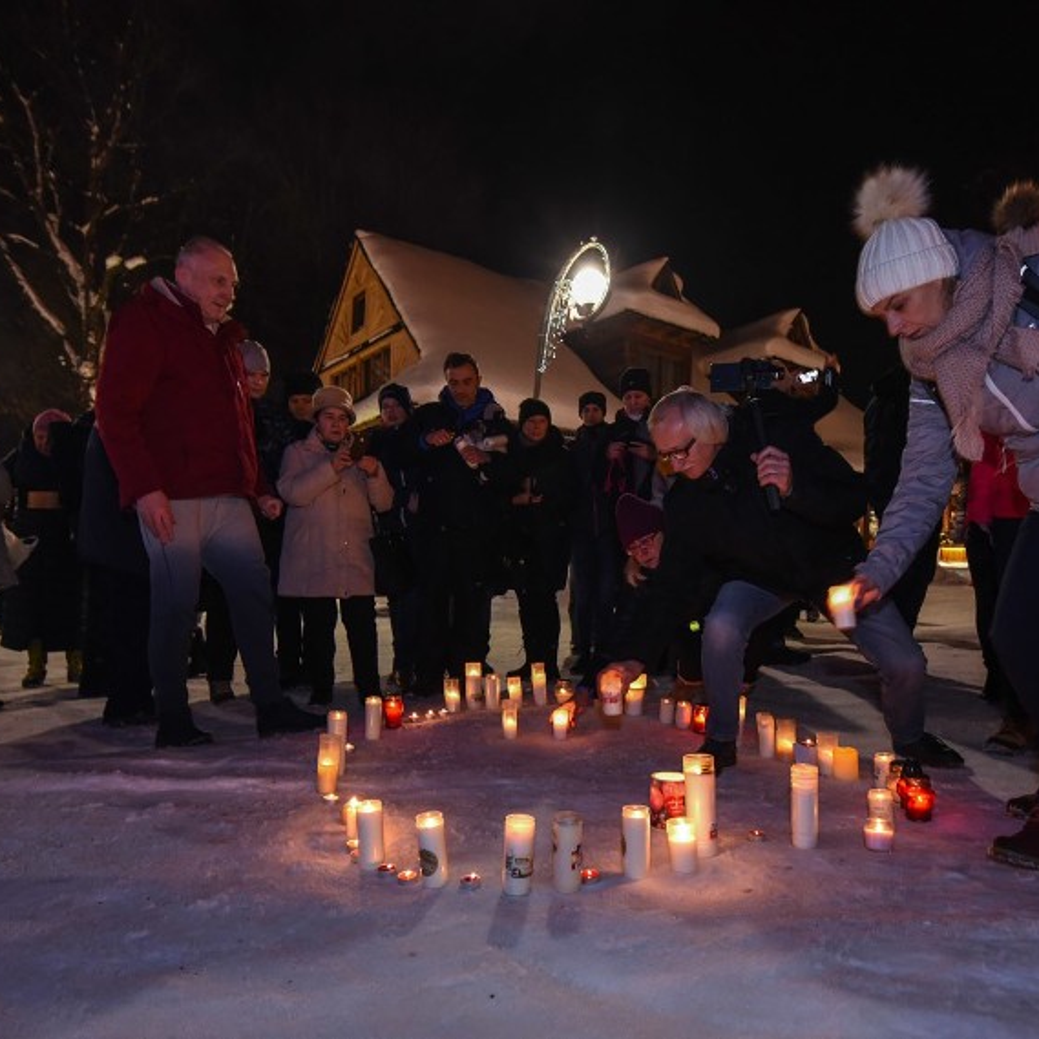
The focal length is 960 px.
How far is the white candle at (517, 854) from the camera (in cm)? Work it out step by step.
Endpoints: (520, 812), (517, 896)
True size ≈ 21.1 cm
Size in the image = √((520 − 517)² + (896 − 812)²) = 84 px
Depth = focal length × true size / size in the image = 960 × 21.1 / 84 = 241.1 cm
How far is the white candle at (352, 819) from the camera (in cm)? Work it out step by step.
Endpoints: (352, 796), (349, 847)
True size ≈ 15.4 cm
Size in the image = √((352 − 349)² + (847 − 796)²) = 51 px
Depth = focal length × true size / size in the image = 960 × 15.4 / 51 = 289.9 cm
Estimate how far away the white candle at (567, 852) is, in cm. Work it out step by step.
Endpoints: (567, 811), (567, 893)
True size ≈ 20.9 cm
Size in the image = 893 − 811 = 82 px
Depth = focal length × true size / size in the image = 960 × 20.9 / 82 = 244.7 cm
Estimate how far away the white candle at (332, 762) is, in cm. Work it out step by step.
Endpoints: (331, 733), (327, 799)
True size ≈ 23.4 cm
Size in the image = √((331 − 327)² + (799 − 733)²) = 66 px
Depth = focal length × true size / size in the image = 960 × 23.4 / 66 = 340.4 cm
